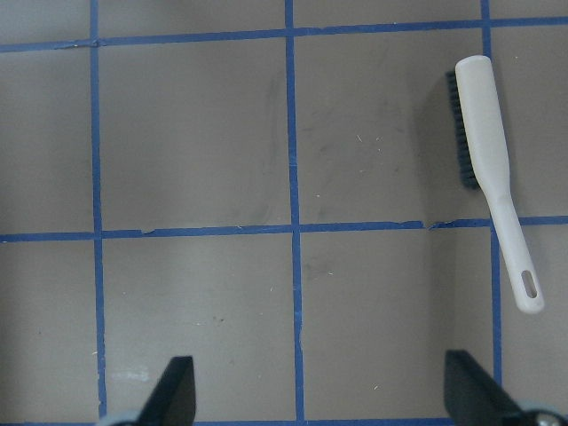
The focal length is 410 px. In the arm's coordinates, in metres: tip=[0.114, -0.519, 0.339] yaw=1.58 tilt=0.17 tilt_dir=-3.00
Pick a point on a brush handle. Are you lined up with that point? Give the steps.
Brush handle: at (521, 271)
Where the gripper would land: (306, 280)
Offset right in the image ≈ 0.214 m
Offset up in the image ≈ 0.012 m
Image right, in the arm's axes = (cos(yaw), sin(yaw)) = (cos(1.58), sin(1.58)) = (-0.009, 1.000)
Image up, in the arm's axes = (-sin(yaw), cos(yaw)) = (-1.000, -0.009)
Move = offset right × image right + offset up × image up = 0.214 × (-0.009, 1.000) + 0.012 × (-1.000, -0.009) = (-0.014, 0.214) m
Goal = tip + move = (0.114, -0.519) + (-0.014, 0.214) = (0.100, -0.305) m
Length of the move = √((-0.014)² + 0.214²) = 0.214 m
Lined up (within 0.02 m)? 0.214 ≥ 0.02, so no
